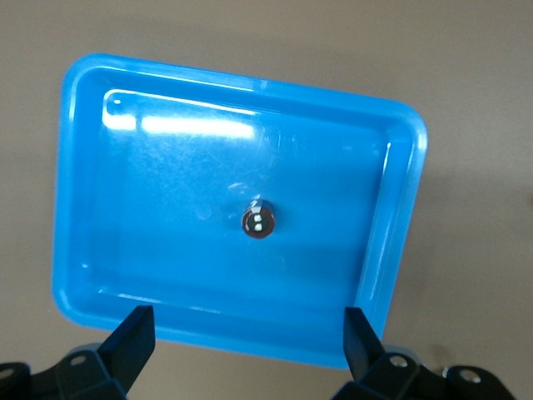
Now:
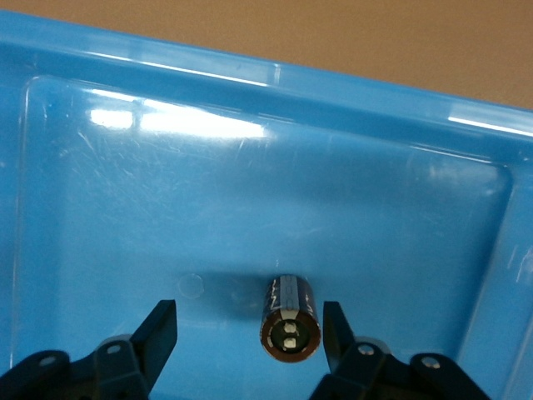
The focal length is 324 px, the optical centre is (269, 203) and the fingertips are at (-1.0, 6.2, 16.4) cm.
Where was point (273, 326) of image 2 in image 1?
[248, 218]
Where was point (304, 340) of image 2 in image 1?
[266, 225]
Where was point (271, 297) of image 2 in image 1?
[248, 207]
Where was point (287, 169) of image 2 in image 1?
[259, 137]
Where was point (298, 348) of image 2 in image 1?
[263, 230]
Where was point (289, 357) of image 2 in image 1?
[258, 235]
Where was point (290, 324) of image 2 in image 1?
[257, 216]
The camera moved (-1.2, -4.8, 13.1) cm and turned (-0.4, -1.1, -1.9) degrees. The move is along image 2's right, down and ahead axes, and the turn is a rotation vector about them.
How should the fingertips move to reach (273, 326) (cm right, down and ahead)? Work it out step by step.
In image 1: (248, 218)
Lens distortion: small
With the camera's turn undone = (248, 218) rotated by (0.4, 1.1, 1.9) degrees = (254, 215)
Shift in y = 215 - 326 = -111 px
Pixels from centre = 215 - 203 = 12 px
Depth = (focal length * move down - pixels from centre * move ahead) / shift = (324 * (-4.8) - 12 * 13.1) / (-111) = (-1555.2 - 157.2) / (-111) = -1712.4 / (-111) = 15.4 cm
Right of the camera = (x - centre x) * depth / focal length = (273 - 269) * 15.4 / 324 = 0.2 cm
Down from the camera = (y - centre y) * depth / focal length = (326 - 203) * 15.4 / 324 = 5.8 cm
Offset = (right, down, depth) - fingertips = (0.2, 5.8, 15.4) - (-1.0, 6.2, 16.4) = (1.2, -0.4, -1.0) cm
If I closed now, would that point be between the fingertips? yes
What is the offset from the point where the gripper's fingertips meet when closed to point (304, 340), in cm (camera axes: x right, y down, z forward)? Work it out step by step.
In image 1: (266, 225)
Lens distortion: small
With the camera's turn undone = (266, 225) rotated by (0.4, 1.1, 1.9) degrees = (272, 223)
Shift in y = 223 - 340 = -117 px
Pixels from centre = 223 - 203 = 20 px
Depth = (focal length * move down - pixels from centre * move ahead) / shift = (324 * (-4.8) - 20 * 13.1) / (-117) = (-1555.2 - 262) / (-117) = -1817.2 / (-117) = 15.5 cm
Right of the camera = (x - centre x) * depth / focal length = (304 - 269) * 15.5 / 324 = 1.7 cm
Down from the camera = (y - centre y) * depth / focal length = (340 - 203) * 15.5 / 324 = 6.6 cm
Offset = (right, down, depth) - fingertips = (1.7, 6.6, 15.5) - (-1.0, 6.2, 16.4) = (2.7, 0.4, -0.9) cm
If I closed now, would that point be between the fingertips? maybe
